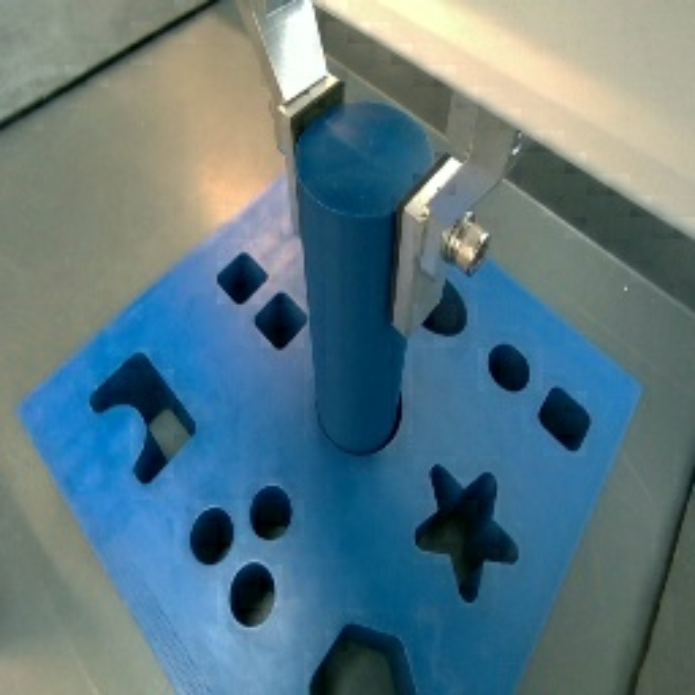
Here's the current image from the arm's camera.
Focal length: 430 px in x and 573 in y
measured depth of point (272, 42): 0.118 meters
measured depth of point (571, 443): 0.225 meters
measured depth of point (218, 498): 0.190 meters
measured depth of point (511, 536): 0.189 meters
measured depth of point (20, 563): 0.223 meters
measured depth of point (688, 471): 0.259 meters
